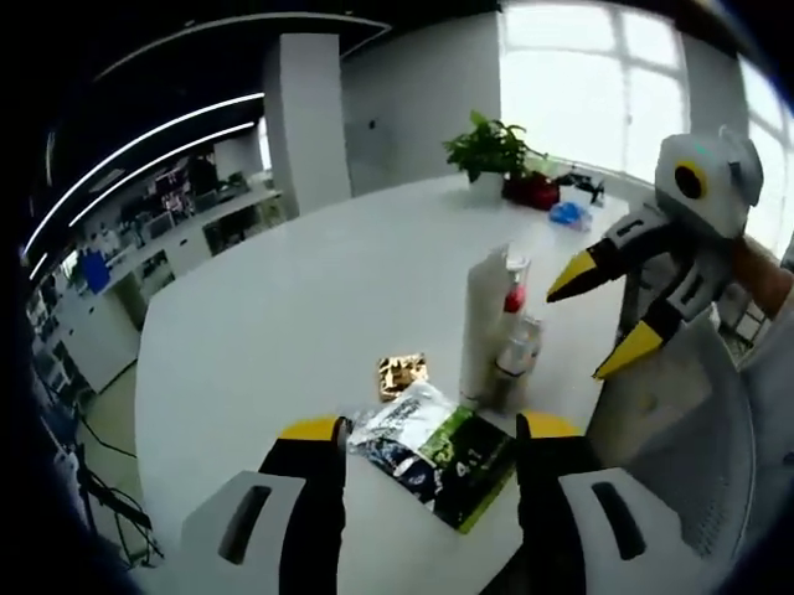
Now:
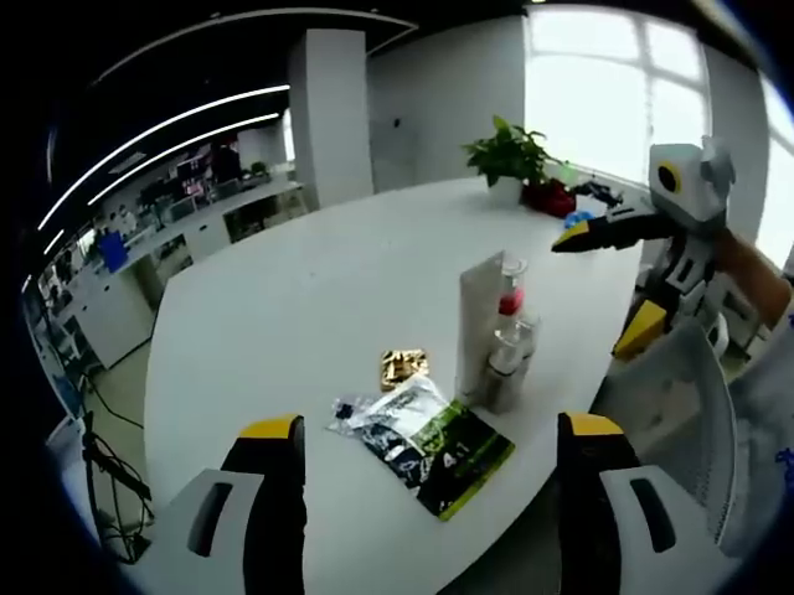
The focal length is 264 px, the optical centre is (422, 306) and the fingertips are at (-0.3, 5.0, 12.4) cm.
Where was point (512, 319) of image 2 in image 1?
[518, 316]
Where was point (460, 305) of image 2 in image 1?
[467, 303]
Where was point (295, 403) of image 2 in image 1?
[300, 414]
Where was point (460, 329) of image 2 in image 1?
[467, 328]
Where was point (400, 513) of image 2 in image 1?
[417, 530]
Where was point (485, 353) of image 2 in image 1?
[492, 354]
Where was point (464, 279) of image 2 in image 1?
[472, 275]
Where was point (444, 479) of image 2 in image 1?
[459, 489]
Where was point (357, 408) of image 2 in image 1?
[358, 423]
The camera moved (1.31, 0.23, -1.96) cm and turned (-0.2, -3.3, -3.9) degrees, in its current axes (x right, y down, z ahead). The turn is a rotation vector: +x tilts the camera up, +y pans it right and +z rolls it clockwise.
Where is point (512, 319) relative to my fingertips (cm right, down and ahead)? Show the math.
Same point in image 1: (518, 316)
Lens distortion: small
Corrected for the turn = (518, 316) rotated by (0.2, 3.3, 3.9) degrees = (535, 322)
Parallax in x = 535 − 512 = 23 px
Pixels from centre = 535 − 422 = 113 px
Depth = (focal length × move right − pixels from centre × move ahead) / parallax = (264 × 1.31 − 113 × (-1.96)) / 23 = (345.84 − (-221.48)) / 23 = 567.32 / 23 = 24.7 cm
Right of the camera ≈ 8.9 cm
Down from the camera ≈ 1.3 cm
From the fingertips = (right, down, depth) − fingertips = (8.9, 1.3, 24.7) − (-0.3, 5.0, 12.4) = (9.2, -3.7, 12.3) cm
If I closed now, would that point be between the fingertips? no
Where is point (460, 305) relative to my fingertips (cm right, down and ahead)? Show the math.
Same point in image 1: (467, 303)
Lens distortion: small
Corrected for the turn = (467, 303) rotated by (0.2, 3.3, 3.9) degrees = (483, 306)
Parallax in x = 483 − 460 = 23 px
Pixels from centre = 483 − 422 = 61 px
Depth = (focal length × move right − pixels from centre × move ahead) / parallax = (264 × 1.31 − 61 × (-1.96)) / 23 = (345.84 − (-119.56)) / 23 = 465.4 / 23 = 20.2 cm
Right of the camera = (x − centre x) × depth / focal length = (460 − 422) × 20.2 / 264 = 2.9 cm
Down from the camera = (y − centre y) × depth / focal length = (305 − 306) × 20.2 / 264 = -0.1 cm
From the fingertips = (right, down, depth) − fingertips = (2.9, -0.1, 20.2) − (-0.3, 5.0, 12.4) = (3.2, -5.1, 7.8) cm
If I closed now, would that point be between the fingertips? no
